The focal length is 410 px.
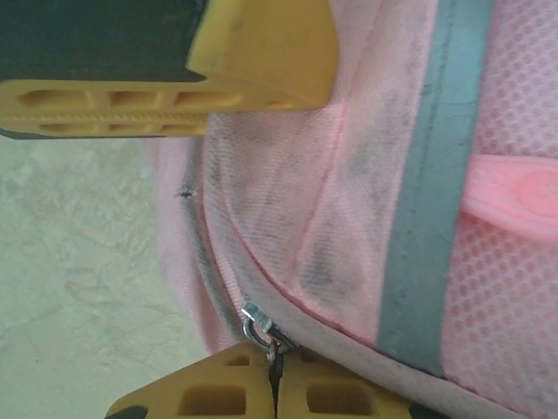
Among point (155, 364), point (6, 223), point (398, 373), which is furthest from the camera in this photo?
point (6, 223)

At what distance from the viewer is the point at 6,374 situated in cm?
25.9

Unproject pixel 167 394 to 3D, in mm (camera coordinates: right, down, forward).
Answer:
(-18, 31, 67)

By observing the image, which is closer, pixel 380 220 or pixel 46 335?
pixel 380 220

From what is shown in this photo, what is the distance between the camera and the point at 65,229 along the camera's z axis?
26.4 cm

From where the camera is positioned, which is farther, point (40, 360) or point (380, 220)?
point (40, 360)

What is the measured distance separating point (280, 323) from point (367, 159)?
3.6 centimetres

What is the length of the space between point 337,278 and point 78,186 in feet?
0.791

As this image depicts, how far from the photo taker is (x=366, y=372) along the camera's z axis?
0.227 feet

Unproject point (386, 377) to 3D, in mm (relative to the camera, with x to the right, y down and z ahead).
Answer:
(18, 28, 68)

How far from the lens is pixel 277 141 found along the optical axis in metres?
0.086

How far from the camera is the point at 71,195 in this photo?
0.269 metres

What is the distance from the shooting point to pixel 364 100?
8.2 cm

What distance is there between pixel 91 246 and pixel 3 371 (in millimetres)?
104

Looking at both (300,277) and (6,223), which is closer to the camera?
(300,277)

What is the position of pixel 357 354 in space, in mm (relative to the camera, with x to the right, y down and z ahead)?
(14, 25, 70)

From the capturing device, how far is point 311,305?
7.7 cm

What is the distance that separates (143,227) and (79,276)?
0.185ft

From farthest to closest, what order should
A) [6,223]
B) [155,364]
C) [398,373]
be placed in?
[6,223]
[155,364]
[398,373]

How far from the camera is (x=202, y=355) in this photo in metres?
0.201

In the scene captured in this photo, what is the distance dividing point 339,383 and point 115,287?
7.68 inches

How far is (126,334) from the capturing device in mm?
225

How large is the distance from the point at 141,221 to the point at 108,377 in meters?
0.088
